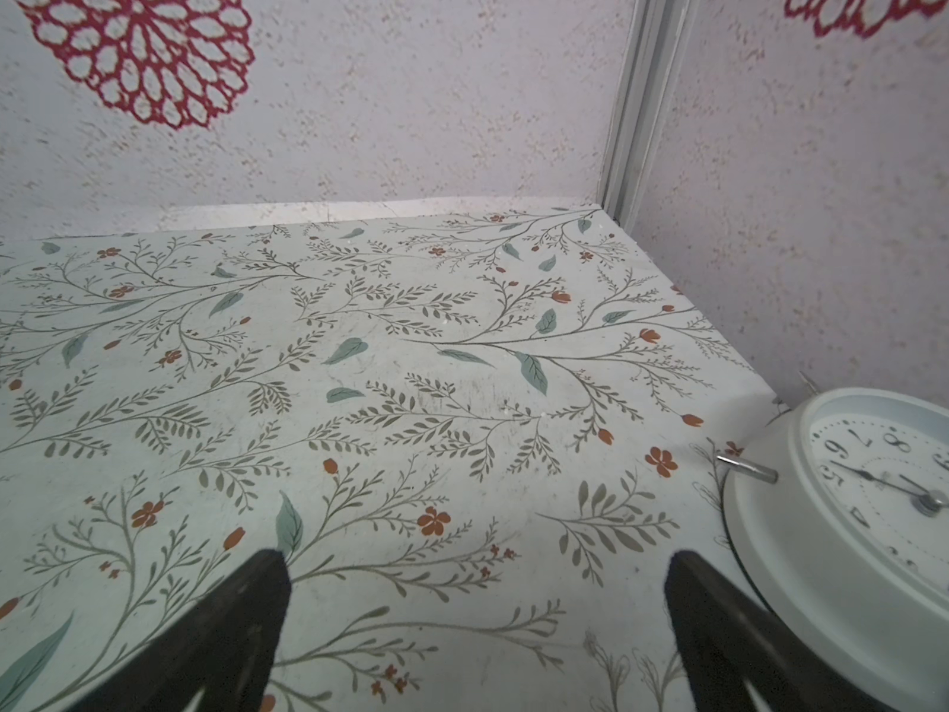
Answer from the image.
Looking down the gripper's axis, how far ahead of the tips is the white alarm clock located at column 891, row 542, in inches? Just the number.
1.6
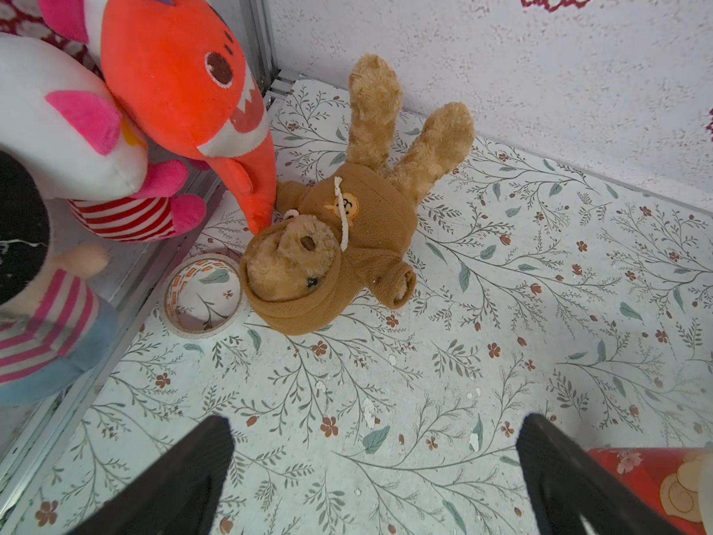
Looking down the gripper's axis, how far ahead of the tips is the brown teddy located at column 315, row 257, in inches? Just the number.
7.5
